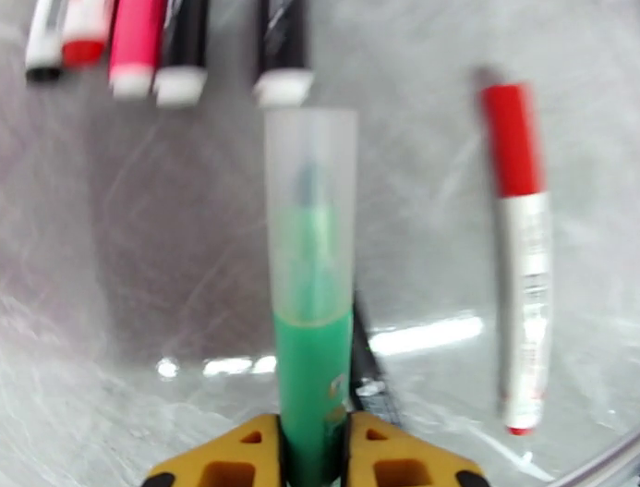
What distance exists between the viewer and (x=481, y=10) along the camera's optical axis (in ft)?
0.378

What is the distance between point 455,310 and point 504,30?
0.109 m

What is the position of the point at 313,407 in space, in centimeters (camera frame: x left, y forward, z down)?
(0.1, 7.1, 3.2)

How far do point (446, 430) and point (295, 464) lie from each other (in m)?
0.097

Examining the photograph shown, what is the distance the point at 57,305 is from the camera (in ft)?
0.374

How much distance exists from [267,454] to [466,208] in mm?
101

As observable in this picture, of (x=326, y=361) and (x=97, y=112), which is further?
(x=97, y=112)

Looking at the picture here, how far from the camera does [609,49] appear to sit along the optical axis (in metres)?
0.126

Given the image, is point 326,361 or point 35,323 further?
point 35,323

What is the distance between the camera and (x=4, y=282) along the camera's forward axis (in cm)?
10.9

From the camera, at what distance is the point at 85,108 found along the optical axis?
0.103 meters

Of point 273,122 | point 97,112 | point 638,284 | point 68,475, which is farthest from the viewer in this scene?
point 638,284

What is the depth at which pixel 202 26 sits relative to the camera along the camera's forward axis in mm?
93

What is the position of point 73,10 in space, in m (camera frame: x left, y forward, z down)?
(0.076, 0.082, -0.071)

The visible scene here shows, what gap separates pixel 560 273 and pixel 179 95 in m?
0.158

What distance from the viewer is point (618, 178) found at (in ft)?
0.454

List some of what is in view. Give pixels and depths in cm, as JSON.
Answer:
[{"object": "green pen", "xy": [313, 374], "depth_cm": 6.9}, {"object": "desk", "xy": [96, 254], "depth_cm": 11.3}, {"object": "red pen", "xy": [521, 261], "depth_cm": 12.2}]

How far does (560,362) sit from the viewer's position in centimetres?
15.1
